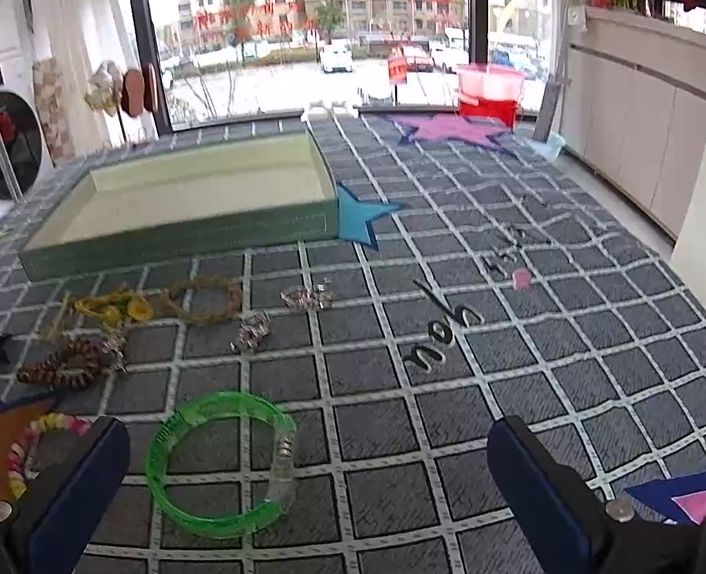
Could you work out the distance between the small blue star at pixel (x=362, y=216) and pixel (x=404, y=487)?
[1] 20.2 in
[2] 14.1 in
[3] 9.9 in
[3]
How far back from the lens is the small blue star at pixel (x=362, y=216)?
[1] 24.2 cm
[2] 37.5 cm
[2]
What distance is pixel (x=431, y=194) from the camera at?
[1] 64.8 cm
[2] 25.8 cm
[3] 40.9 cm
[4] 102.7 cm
[3]
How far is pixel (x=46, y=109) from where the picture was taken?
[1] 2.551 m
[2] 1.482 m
[2]
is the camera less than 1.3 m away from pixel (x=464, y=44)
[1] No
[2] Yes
[1]
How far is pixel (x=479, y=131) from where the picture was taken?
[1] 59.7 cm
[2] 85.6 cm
[1]
